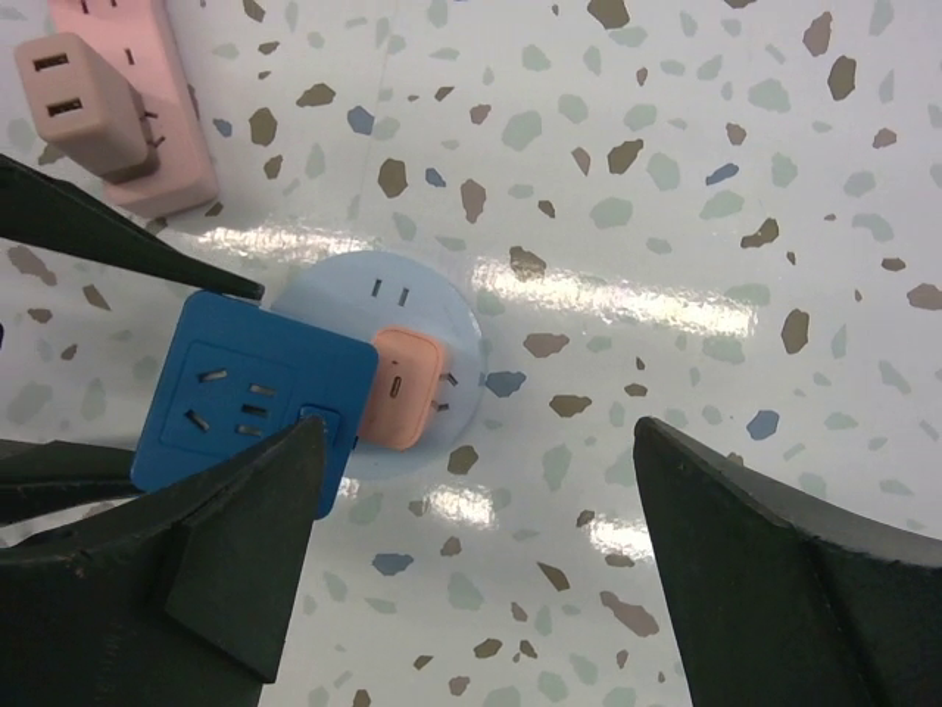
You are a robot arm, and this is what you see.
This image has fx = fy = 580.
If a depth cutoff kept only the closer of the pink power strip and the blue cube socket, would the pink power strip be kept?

no

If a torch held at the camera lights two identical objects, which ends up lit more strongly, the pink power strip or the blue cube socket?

the blue cube socket

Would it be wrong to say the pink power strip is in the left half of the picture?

no

